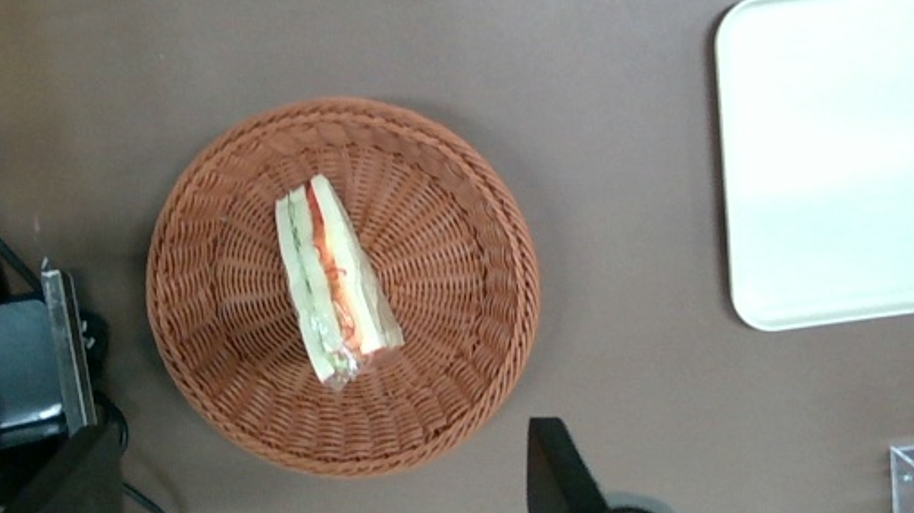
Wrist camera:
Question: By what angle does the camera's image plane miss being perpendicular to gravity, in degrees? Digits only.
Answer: 16

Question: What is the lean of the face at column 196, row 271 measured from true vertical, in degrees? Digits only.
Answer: 31

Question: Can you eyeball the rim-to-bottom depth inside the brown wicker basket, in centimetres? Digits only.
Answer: 4.5

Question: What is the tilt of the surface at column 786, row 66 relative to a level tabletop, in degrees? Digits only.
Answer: 0

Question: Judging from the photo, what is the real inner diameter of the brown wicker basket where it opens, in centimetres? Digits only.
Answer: 27.5

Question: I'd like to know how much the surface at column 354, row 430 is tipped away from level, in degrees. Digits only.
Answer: 56

